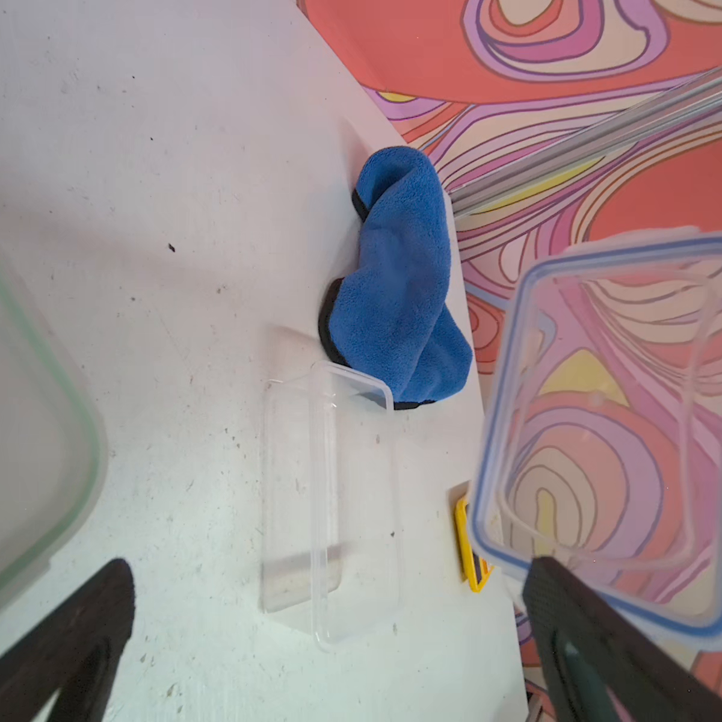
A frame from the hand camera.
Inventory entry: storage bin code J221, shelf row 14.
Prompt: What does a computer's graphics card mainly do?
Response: A graphics card mainly processes and produces the images shown on the screen.

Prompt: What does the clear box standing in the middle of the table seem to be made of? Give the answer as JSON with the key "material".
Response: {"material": "plastic"}

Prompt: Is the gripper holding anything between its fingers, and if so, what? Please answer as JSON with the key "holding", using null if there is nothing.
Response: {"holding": null}

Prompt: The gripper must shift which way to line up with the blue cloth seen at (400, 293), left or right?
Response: For alignment with the blue cloth seen at (400, 293), the direction of travel is right.

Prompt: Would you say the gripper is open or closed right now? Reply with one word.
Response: Open

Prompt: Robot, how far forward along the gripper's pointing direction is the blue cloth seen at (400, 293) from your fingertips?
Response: To be level with the blue cloth seen at (400, 293), the gripper must still advance 29.0 cm.

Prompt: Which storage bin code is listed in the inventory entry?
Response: The storage bin code listed is J221.

